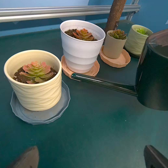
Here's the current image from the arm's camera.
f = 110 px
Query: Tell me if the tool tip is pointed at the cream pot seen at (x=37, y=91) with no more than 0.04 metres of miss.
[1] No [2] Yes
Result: 1
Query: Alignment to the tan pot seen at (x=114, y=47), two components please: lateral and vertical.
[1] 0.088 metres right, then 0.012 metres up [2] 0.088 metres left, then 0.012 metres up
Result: 1
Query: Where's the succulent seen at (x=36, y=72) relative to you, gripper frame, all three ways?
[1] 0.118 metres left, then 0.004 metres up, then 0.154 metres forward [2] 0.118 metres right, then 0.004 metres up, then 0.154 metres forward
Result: 1
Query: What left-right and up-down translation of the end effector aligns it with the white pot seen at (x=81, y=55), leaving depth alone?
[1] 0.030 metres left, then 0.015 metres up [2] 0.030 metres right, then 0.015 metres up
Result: 1
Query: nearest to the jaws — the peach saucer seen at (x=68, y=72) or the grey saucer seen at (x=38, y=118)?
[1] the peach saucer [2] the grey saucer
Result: 2
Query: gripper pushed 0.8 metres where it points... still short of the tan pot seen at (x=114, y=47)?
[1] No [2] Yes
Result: 1
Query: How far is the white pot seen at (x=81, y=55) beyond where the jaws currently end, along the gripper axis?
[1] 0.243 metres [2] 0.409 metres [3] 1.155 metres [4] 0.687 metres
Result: 1
